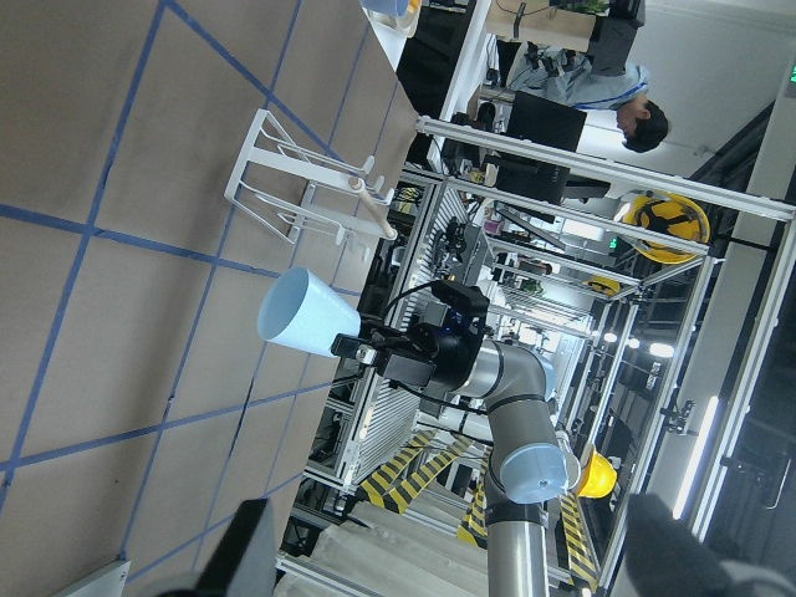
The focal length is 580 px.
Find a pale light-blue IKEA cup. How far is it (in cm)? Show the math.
Location: (302, 316)
Opposite edges: (270, 291), (332, 342)
Size in pixels = √((332 - 270)² + (342 - 291)²) = 80 px
Actual size ≈ 8.1 cm
Depth = focal length · actual size / size in pixels = 580 · 8.1 / 80 = 58.7 cm
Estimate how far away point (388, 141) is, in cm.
132.8
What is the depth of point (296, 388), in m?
1.254
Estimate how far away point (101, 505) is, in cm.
71.5
